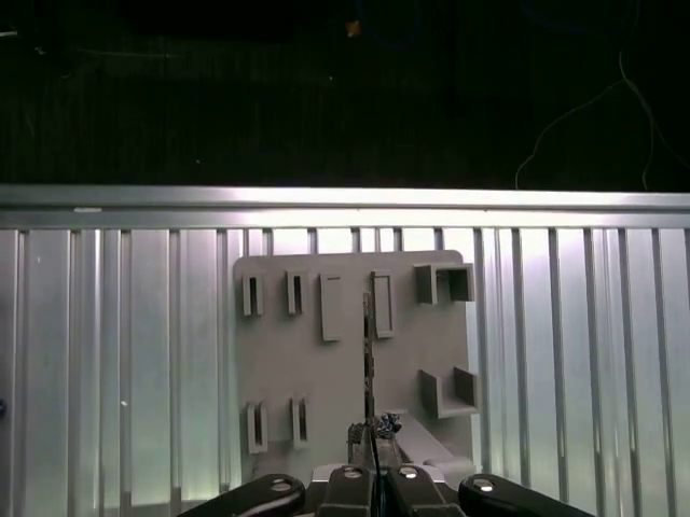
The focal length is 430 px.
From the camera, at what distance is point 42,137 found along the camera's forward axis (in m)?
1.065

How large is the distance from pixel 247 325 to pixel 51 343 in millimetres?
159

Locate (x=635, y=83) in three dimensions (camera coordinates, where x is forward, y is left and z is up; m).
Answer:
(1.358, -0.939, 0.582)

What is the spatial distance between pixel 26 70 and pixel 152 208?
1051 millimetres

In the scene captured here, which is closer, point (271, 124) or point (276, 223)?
point (276, 223)

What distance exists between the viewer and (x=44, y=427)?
34.4cm

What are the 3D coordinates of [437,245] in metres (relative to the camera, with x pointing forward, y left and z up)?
(0.403, -0.088, 0.018)

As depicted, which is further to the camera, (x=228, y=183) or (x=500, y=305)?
(x=228, y=183)

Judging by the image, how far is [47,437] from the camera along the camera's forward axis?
0.344 m

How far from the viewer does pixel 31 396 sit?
34.3 centimetres

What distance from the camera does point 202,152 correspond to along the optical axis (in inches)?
44.00

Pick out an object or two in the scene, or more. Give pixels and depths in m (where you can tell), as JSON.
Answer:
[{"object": "stick", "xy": [369, 354]}, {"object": "plate", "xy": [322, 377], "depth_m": 0.372}]

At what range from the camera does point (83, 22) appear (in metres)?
1.104

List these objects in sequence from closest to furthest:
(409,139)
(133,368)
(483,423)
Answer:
1. (133,368)
2. (483,423)
3. (409,139)

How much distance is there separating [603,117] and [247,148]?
1096mm

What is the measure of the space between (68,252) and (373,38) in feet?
3.700

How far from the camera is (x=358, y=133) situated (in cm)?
118.7

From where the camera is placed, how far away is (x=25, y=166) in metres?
1.053
